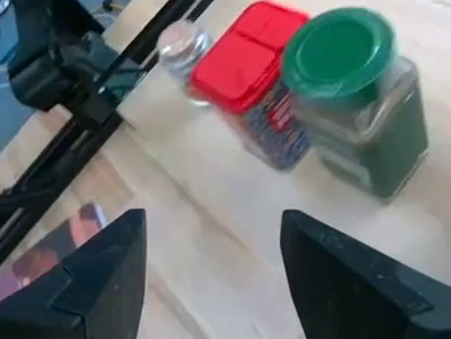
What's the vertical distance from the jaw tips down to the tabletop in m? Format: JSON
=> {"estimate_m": 0.299}
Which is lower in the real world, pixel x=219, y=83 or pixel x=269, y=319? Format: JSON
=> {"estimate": "pixel x=269, y=319"}
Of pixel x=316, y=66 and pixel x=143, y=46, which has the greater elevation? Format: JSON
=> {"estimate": "pixel x=316, y=66"}
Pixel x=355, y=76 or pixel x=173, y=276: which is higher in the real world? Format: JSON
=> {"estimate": "pixel x=355, y=76"}
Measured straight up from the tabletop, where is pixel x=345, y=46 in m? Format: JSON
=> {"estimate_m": 0.244}
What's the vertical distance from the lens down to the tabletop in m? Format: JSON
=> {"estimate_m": 0.394}
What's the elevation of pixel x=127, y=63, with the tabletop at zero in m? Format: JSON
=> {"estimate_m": 0.021}
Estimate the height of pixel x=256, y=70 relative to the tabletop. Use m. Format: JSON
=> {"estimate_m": 0.218}
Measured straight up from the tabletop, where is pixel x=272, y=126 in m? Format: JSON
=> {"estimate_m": 0.180}
